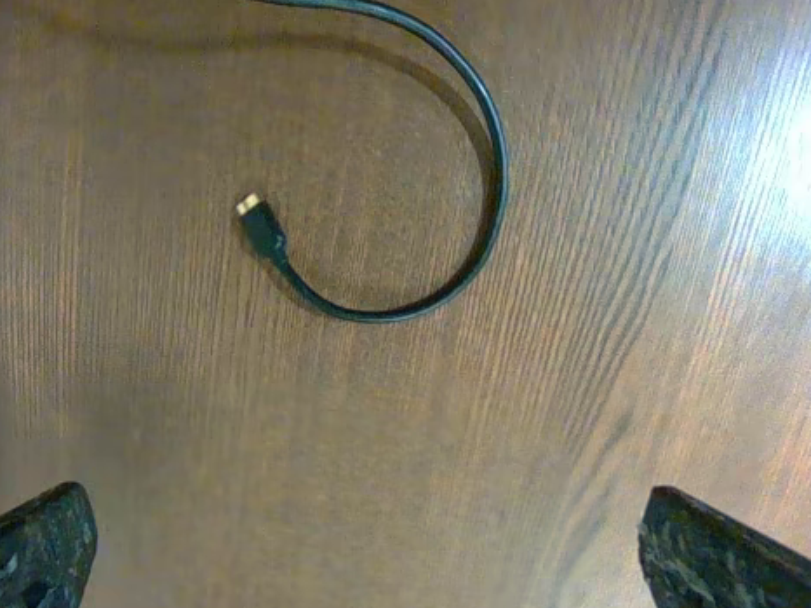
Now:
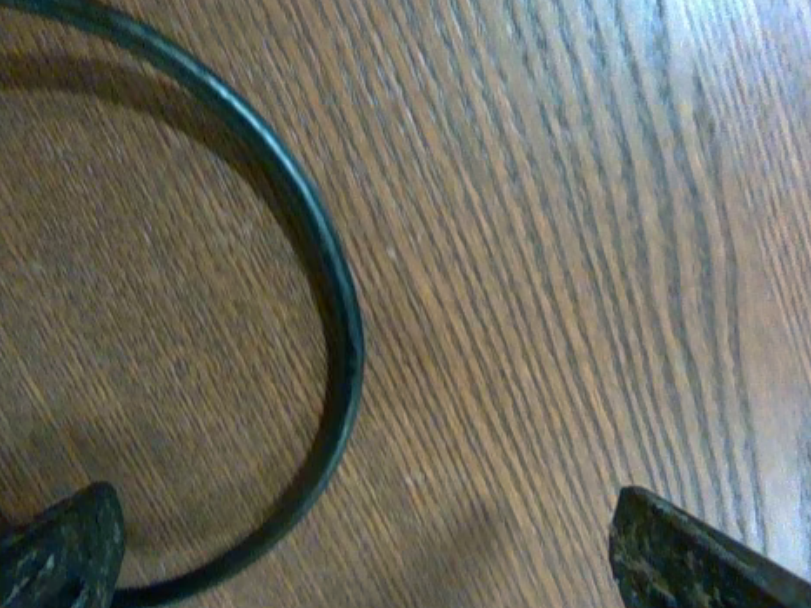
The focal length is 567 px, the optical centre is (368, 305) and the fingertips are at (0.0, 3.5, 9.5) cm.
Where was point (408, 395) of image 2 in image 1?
[484, 299]
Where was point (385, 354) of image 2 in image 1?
[487, 275]
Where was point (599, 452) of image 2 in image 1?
[541, 370]
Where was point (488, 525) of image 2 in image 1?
[479, 368]
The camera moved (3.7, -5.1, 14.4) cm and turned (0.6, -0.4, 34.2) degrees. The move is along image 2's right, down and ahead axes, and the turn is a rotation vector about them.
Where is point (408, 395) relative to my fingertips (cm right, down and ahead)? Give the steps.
Match in image 1: (484, 299)
Lens distortion: small
With the camera's turn undone = (484, 299) rotated by (-0.6, 0.4, -34.2) degrees = (466, 239)
Parallax in y = 239 − 395 = -156 px
Pixels from centre = 239 − 305 = -66 px
Depth = (focal length × move down − pixels from centre × move ahead) / parallax = (567 × (-5.1) − (-66) × 14.4) / (-156) = (-2891.7 − (-950.4)) / (-156) = -1941.3 / (-156) = 12.4 cm
Right of the camera = (x − centre x) × depth / focal length = (408 − 368) × 12.4 / 567 = 0.9 cm
Down from the camera = (y − centre y) × depth / focal length = (395 − 305) × 12.4 / 567 = 2.0 cm
Offset = (right, down, depth) − fingertips = (0.9, 2.0, 12.4) − (0.0, 3.5, 9.5) = (0.9, -1.5, 2.9) cm
Would closing now pinch that exact spot? no
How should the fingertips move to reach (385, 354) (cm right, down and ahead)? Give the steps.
Match in image 1: (487, 275)
Lens distortion: small
With the camera's turn undone = (487, 275) rotated by (-0.6, 0.4, -34.2) degrees = (455, 218)
Parallax in y = 218 − 354 = -136 px
Pixels from centre = 218 − 305 = -87 px
Depth = (focal length × move down − pixels from centre × move ahead) / parallax = (567 × (-5.1) − (-87) × 14.4) / (-136) = (-2891.7 − (-1252.8)) / (-136) = -1638.9 / (-136) = 12.1 cm
Right of the camera = (x − centre x) × depth / focal length = (385 − 368) × 12.1 / 567 = 0.4 cm
Down from the camera = (y − centre y) × depth / focal length = (354 − 305) × 12.1 / 567 = 1.0 cm
Offset = (right, down, depth) − fingertips = (0.4, 1.0, 12.1) − (0.0, 3.5, 9.5) = (0.4, -2.5, 2.6) cm
Would closing now pinch that exact spot? no
